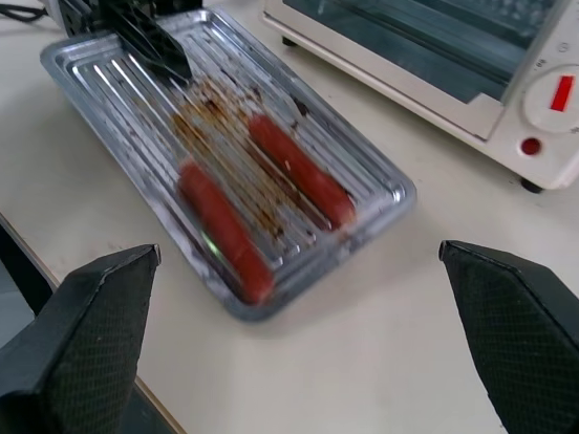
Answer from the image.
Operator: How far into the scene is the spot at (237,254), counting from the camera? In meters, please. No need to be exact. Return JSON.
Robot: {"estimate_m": 0.22}
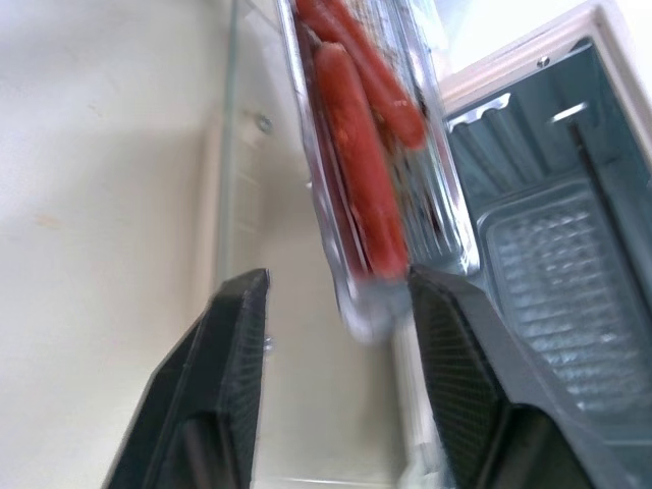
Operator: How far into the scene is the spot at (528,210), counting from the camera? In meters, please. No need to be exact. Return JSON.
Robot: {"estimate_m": 0.45}
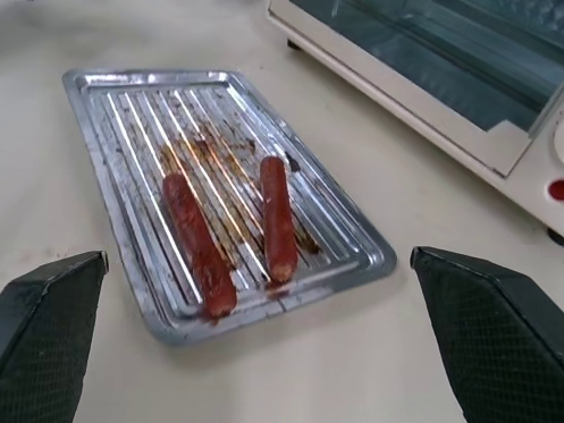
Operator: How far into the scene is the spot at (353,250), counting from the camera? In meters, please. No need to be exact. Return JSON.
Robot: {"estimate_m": 0.27}
